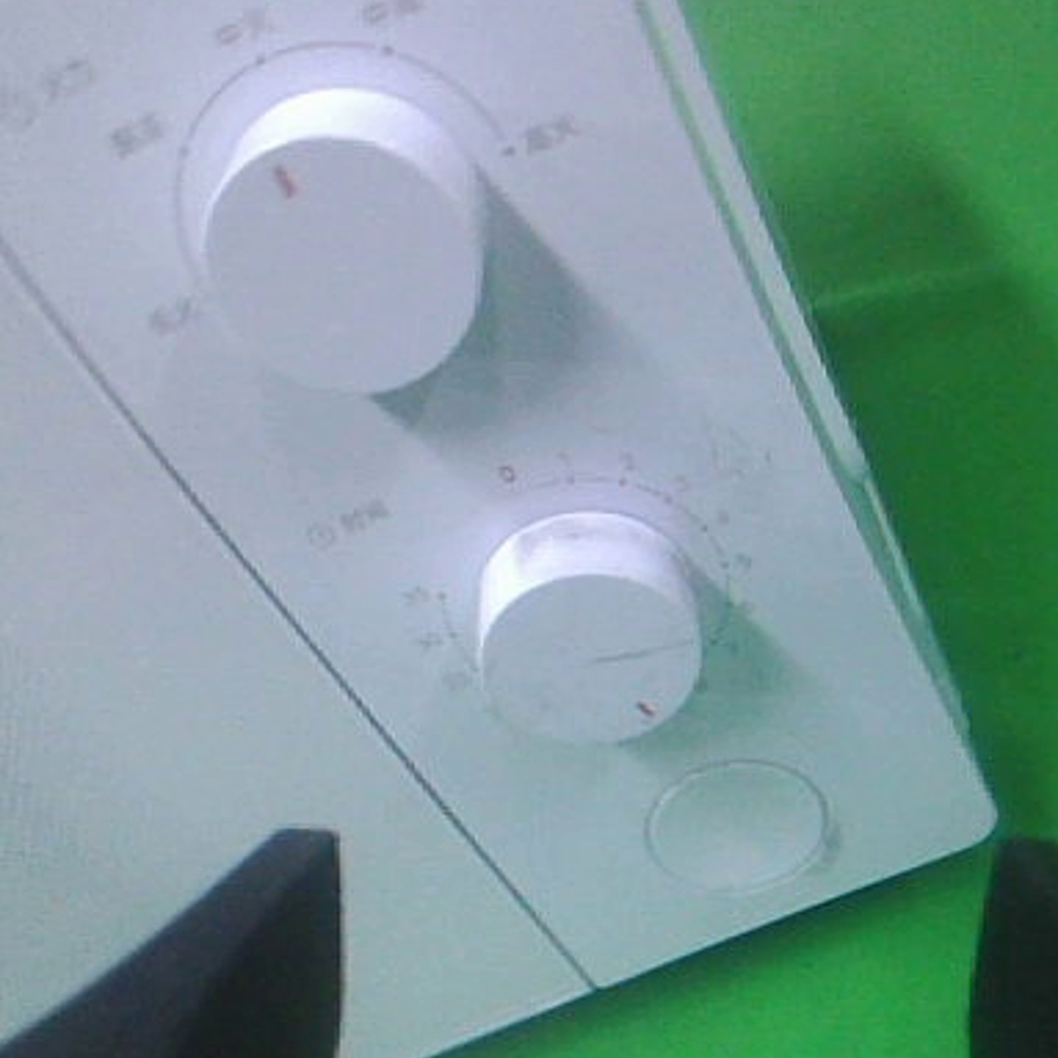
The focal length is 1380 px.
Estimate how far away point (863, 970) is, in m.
0.284
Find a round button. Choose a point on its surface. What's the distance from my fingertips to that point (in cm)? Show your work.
Where the fingertips would meet: pixel (666, 933), depth ≈ 12.0 cm
Round button: pixel (741, 819), depth ≈ 26.2 cm
Ahead = object depth − fingertip depth = 26.2 − 12.0 = 14.2 cm
Right of the fingertips ≈ 1.5 cm
Down from the fingertips ≈ 1.5 cm
Straight-line distance = √(ahead² + right² + down²) = √(14.2² + 1.5² + 1.5²) = 14.4 cm
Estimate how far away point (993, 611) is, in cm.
35.1
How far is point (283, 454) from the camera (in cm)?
21.4
